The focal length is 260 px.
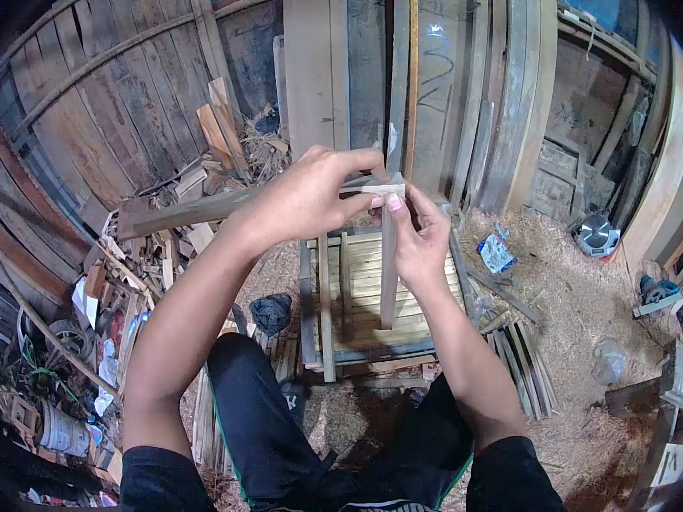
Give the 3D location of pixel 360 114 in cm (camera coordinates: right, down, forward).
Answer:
(8.3, -62.7, 103.7)

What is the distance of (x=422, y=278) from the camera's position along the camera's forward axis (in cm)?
29.2

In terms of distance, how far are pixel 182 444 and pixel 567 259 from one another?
136.8cm

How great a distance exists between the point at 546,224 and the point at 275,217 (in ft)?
4.268

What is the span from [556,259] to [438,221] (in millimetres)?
1010

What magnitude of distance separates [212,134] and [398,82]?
1131mm

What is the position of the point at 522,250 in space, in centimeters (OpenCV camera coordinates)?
(77.5, -2.9, 93.1)

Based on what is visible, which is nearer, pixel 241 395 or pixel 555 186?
pixel 241 395

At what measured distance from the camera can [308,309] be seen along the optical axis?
599mm

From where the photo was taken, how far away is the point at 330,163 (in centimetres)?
21.5

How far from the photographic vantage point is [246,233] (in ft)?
0.709

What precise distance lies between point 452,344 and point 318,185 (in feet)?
0.815

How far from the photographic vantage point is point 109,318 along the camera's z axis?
39.51 inches

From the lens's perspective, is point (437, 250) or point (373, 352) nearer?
point (437, 250)

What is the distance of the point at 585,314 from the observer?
708 mm

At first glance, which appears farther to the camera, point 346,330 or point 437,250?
point 346,330

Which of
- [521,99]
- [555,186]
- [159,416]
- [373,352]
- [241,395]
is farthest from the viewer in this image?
[555,186]

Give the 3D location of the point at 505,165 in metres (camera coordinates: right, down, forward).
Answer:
(0.682, -0.384, 0.895)

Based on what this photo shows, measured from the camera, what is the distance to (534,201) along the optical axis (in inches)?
40.86

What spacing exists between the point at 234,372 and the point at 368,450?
21.64 inches

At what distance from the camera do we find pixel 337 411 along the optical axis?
0.744 m

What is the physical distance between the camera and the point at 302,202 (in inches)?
8.63

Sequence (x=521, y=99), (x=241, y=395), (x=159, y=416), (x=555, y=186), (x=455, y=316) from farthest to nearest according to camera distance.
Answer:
(x=555, y=186) → (x=521, y=99) → (x=241, y=395) → (x=455, y=316) → (x=159, y=416)
